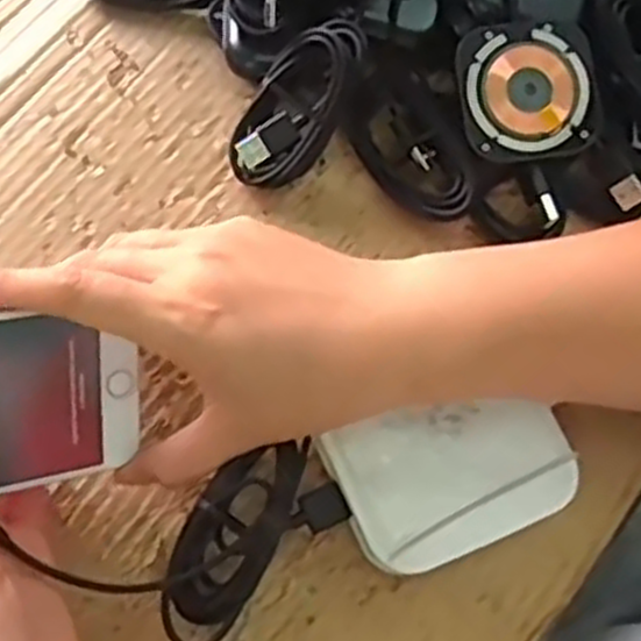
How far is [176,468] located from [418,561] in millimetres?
97

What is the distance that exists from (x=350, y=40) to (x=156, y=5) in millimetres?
105

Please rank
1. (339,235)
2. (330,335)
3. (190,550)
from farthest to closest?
(339,235) > (190,550) > (330,335)

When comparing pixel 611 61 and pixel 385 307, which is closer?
pixel 385 307

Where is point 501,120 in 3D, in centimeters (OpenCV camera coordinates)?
(7.8, -8.7, 40.8)

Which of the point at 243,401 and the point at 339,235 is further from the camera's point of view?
the point at 339,235

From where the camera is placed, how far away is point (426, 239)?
0.418 metres

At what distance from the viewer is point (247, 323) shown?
1.025 ft

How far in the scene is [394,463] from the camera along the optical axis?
0.362 m

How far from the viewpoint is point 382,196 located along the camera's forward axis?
1.378 ft

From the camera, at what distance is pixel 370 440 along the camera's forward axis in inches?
14.27

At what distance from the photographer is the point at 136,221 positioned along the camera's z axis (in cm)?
40.7

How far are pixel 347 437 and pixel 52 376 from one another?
0.372ft

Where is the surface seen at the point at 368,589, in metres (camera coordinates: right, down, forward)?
(0.018, 0.104, 0.372)

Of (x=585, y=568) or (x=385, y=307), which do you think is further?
(x=585, y=568)

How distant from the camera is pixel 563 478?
375 mm

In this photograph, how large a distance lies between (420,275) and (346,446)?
71mm

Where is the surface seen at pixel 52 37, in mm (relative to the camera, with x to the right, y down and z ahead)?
(-129, -137, 433)

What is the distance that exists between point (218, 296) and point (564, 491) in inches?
6.34

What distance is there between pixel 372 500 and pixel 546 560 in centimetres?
8.1

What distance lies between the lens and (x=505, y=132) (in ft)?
1.338

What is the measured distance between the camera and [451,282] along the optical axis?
34.3 centimetres

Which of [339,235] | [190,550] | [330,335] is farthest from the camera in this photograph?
[339,235]
